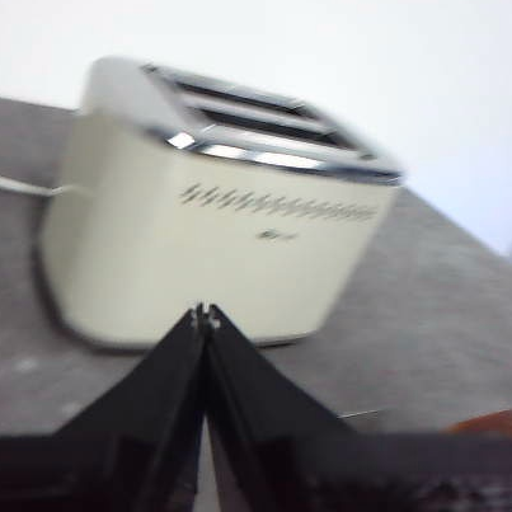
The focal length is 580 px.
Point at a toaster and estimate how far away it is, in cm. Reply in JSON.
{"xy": [220, 226], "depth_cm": 37.8}
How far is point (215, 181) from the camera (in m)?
0.356
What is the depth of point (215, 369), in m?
0.102
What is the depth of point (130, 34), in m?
0.811
